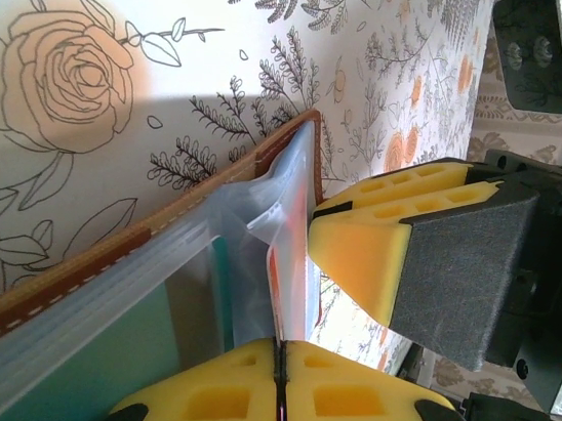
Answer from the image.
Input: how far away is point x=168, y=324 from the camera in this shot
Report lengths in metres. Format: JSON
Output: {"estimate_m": 0.085}
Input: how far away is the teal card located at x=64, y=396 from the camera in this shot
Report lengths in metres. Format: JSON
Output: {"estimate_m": 0.061}
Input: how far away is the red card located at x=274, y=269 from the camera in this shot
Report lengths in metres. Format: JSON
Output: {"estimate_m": 0.092}
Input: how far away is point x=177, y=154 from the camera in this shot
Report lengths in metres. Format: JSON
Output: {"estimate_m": 0.101}
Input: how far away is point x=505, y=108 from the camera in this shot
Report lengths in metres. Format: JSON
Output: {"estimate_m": 0.576}
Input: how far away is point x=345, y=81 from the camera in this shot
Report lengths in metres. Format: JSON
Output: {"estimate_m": 0.177}
